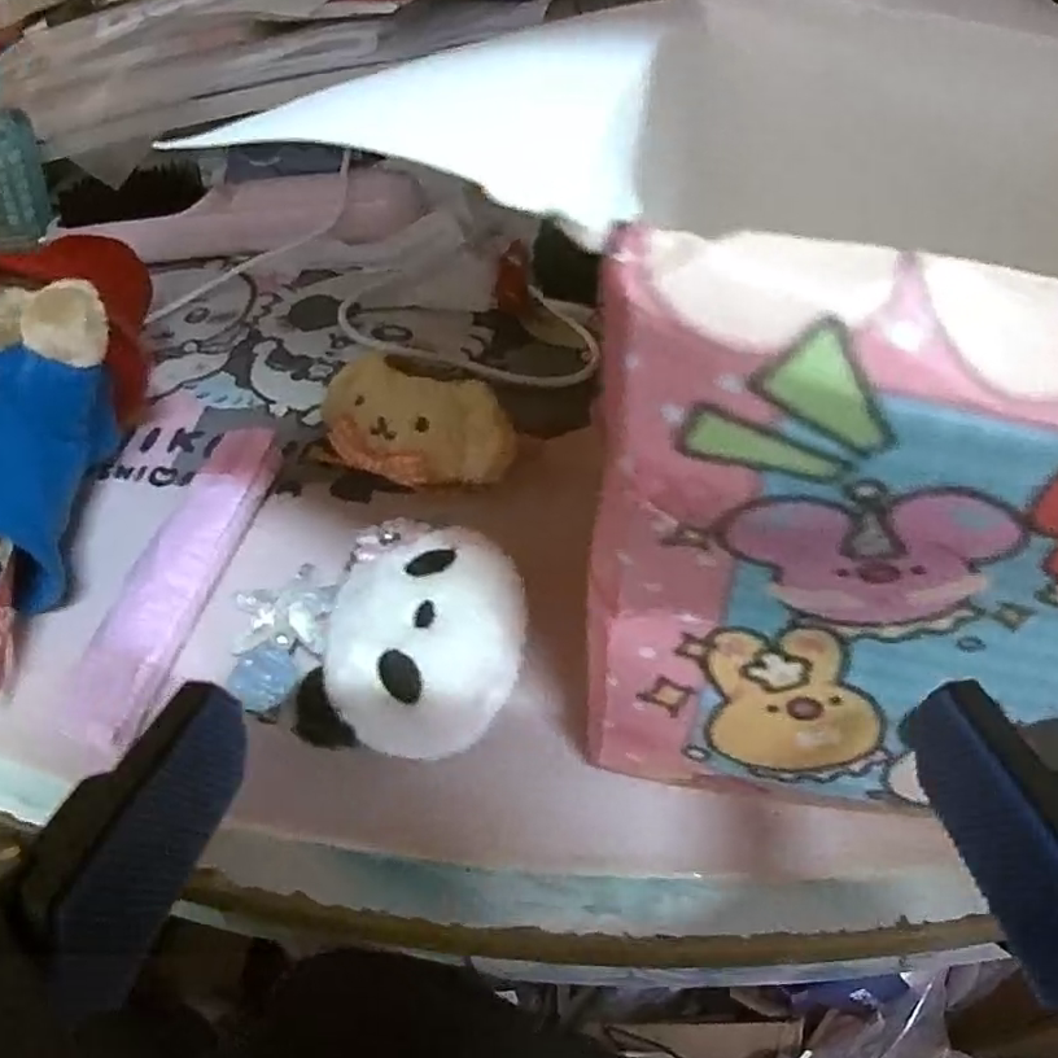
Q1. Suppose the yellow plush at [423, 433] and the teddy bear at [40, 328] switched positions. On which side of the teddy bear would the yellow plush at [423, 433] then be, left or right?
A1. left

Q2. A vertical line starts at the photo's centre and slides sideways. To reach a side edge without ever crossing the teddy bear, which way should it slide, left or right?
A2. right

Q3. Which of the teddy bear or the panda plush at [429, 620] has the larger y coordinate if y increases downward in the image?
A3. the panda plush

